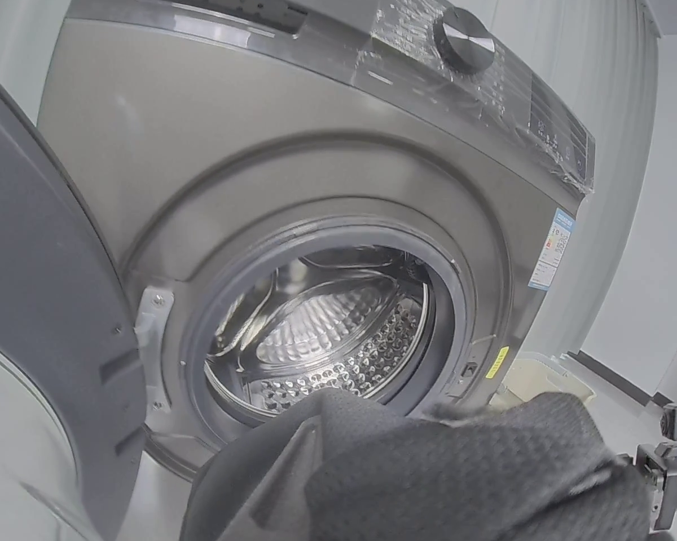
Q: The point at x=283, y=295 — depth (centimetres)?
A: 56.8 cm
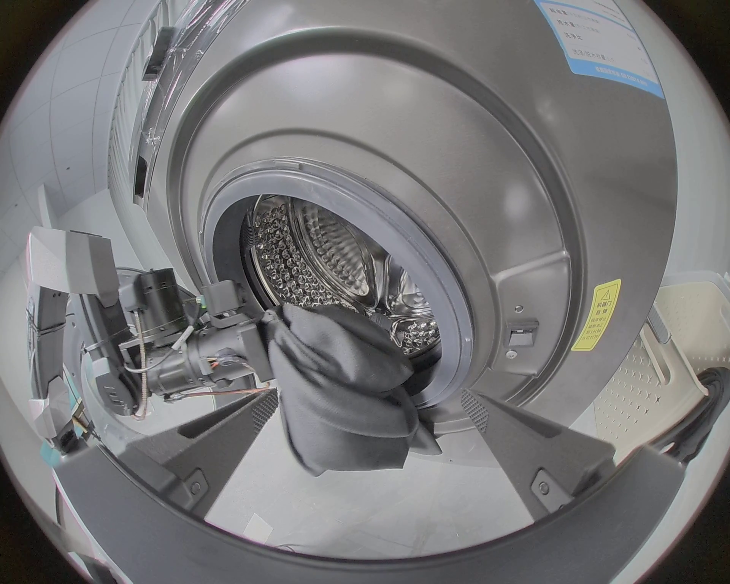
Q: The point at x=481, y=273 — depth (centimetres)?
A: 10.0 cm
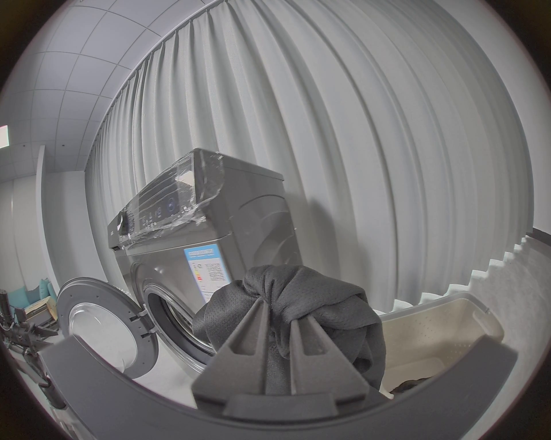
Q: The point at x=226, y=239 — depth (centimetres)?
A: 19.1 cm
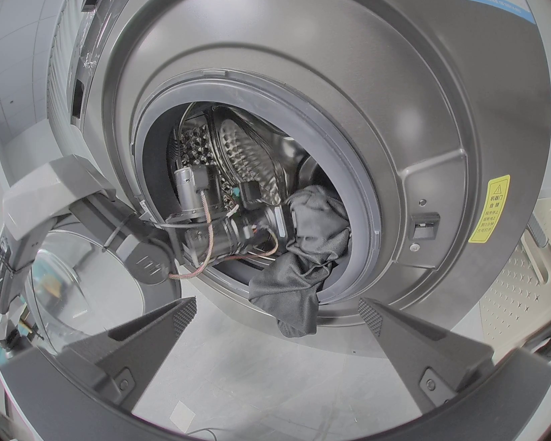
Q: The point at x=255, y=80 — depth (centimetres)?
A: 8.5 cm
